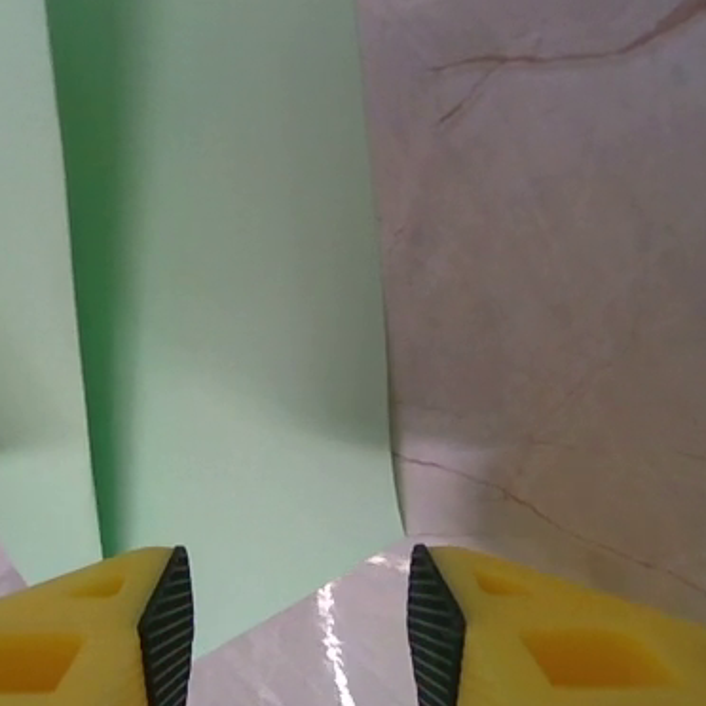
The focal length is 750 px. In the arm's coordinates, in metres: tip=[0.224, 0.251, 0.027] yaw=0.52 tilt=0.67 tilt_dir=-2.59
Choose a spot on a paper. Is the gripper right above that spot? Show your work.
Paper: pixel (202, 0)
Spot straight below the gripper: (381, 500)
Error right in the image ≈ -0.027 m
Error up in the image ≈ 0.065 m
Image right, in the arm's axes = (cos(yaw), sin(yaw)) = (cos(0.52), sin(0.52)) = (0.868, 0.497)
Image up, in the arm's axes = (-sin(yaw), cos(yaw)) = (-0.497, 0.868)
Move = error right · image right + error up · image up = -0.027 · (0.868, 0.497) + 0.065 · (-0.497, 0.868) = (-0.056, 0.043) m
New position = tip + move = (0.224, 0.251) + (-0.056, 0.043) = (0.168, 0.294) m
Distance to move = √((-0.056)² + 0.043²) = 0.071 m
Lined up (within 0.02 m)? 0.071 ≥ 0.02, so no
